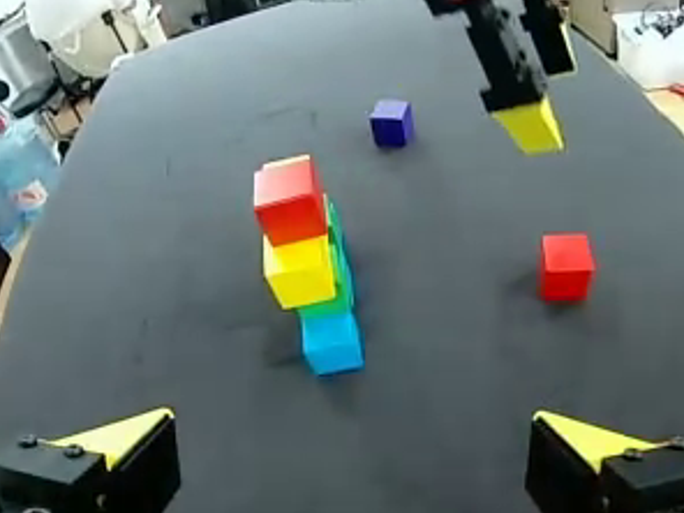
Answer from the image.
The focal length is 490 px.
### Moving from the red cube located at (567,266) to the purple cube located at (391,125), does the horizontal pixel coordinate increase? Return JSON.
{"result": "no"}

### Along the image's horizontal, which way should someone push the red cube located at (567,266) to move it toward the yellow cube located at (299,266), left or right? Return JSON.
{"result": "left"}

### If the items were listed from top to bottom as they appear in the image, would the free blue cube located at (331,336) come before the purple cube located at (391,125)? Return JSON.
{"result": "no"}

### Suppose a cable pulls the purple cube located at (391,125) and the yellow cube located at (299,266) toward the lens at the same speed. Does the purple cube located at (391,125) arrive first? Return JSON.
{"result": "no"}

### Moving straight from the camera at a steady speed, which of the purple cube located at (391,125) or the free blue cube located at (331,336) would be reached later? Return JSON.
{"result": "the purple cube"}

